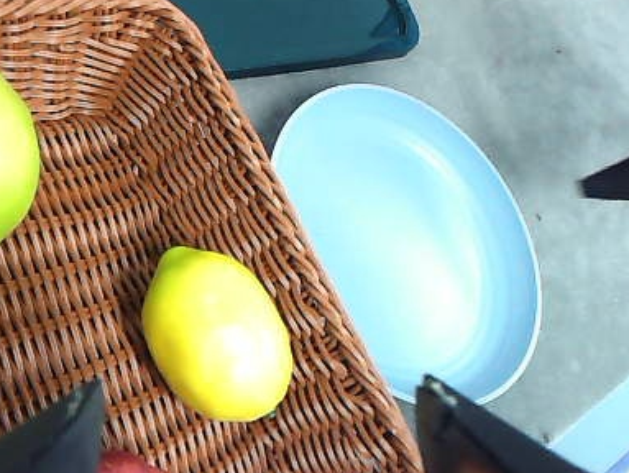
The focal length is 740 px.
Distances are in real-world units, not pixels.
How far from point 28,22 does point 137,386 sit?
162 millimetres

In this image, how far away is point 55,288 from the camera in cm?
31.6

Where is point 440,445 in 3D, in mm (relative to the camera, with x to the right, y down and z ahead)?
(20, 33, 118)

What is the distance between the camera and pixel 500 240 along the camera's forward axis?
0.51m

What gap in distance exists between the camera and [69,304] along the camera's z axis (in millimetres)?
316

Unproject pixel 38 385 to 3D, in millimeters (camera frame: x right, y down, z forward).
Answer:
(-112, 60, 295)

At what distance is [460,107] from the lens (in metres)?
0.56

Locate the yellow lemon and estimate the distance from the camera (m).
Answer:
(217, 332), 0.292 m

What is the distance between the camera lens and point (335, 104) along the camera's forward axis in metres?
0.45

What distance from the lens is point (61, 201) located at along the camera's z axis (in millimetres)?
335

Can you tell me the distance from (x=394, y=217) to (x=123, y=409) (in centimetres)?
22.3

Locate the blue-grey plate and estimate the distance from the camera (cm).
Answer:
(414, 235), 47.4 cm

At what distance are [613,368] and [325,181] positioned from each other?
0.25 metres

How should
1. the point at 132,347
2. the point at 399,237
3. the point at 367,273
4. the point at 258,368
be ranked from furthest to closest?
the point at 399,237
the point at 367,273
the point at 132,347
the point at 258,368

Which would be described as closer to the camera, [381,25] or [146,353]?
[146,353]

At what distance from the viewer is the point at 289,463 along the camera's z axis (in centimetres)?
34.1

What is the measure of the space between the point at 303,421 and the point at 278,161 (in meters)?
0.15

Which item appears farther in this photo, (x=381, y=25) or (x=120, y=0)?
(x=381, y=25)

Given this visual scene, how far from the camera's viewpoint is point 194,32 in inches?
13.94

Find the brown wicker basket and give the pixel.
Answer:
[133, 169]
